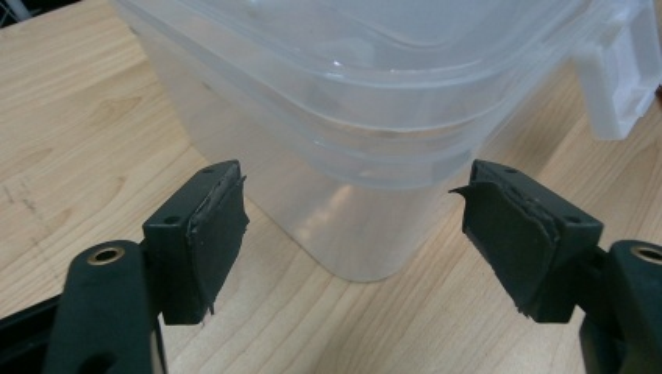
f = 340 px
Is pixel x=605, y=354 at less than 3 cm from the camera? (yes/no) No.
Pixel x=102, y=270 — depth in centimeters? 6.4 cm.
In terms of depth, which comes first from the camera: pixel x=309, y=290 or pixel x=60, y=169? Pixel x=309, y=290.
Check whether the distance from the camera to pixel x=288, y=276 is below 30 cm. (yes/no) Yes.
